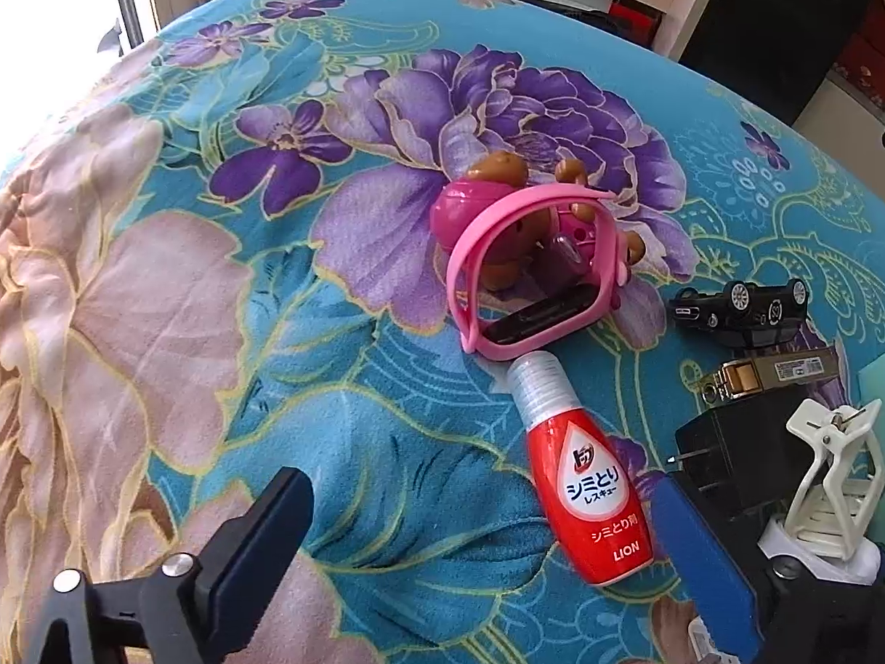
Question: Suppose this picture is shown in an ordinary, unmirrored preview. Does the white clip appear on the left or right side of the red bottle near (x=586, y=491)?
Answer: Right.

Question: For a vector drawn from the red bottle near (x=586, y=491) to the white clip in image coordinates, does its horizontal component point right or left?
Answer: Right.

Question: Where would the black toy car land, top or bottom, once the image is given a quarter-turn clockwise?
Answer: Bottom.

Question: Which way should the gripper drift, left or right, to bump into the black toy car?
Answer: Right.

